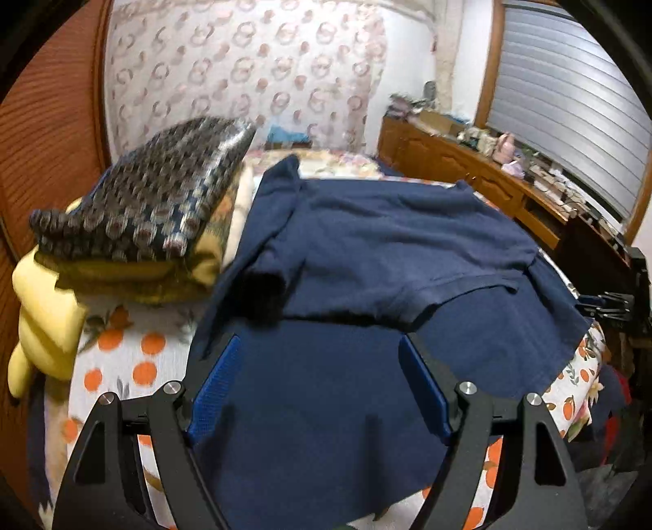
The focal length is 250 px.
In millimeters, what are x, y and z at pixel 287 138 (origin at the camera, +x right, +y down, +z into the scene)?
(-246, -1031, 1702)

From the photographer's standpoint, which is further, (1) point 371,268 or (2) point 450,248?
(2) point 450,248

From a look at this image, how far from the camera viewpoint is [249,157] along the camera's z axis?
119.7cm

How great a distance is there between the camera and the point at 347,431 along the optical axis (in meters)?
0.122

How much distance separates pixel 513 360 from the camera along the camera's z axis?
0.163 m

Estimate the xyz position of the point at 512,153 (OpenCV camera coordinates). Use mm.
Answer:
(1228, -775, 1118)

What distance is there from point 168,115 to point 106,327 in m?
1.961

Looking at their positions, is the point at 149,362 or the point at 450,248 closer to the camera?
the point at 149,362

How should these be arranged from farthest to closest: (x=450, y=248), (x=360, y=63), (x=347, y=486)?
(x=360, y=63) > (x=450, y=248) > (x=347, y=486)

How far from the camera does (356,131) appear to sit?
6.224 feet

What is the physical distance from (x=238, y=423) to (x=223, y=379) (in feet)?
0.164

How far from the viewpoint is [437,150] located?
1.449 m

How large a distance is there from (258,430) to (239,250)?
12.2cm

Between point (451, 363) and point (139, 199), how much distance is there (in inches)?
10.48

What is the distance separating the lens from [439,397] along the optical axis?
0.068 m

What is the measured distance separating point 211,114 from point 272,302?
6.371 feet

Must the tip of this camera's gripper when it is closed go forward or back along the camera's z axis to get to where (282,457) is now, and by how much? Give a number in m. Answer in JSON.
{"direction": "back", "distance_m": 0.024}

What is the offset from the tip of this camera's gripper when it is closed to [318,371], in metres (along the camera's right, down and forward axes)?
(-0.001, 0.026, 0.019)

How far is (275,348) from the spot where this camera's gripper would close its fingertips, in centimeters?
4.2

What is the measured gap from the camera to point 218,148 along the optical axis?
205mm

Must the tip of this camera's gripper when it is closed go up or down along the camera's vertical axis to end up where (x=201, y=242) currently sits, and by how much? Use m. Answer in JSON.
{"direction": "up", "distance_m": 0.056}

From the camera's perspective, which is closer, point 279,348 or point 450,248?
point 279,348

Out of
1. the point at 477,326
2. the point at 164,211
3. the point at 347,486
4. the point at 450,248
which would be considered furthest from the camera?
the point at 450,248

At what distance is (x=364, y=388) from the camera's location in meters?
0.143

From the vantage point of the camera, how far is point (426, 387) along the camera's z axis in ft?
0.253

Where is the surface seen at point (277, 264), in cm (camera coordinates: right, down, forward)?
(-2.7, -0.6, 16.2)

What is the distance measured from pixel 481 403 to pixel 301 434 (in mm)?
95
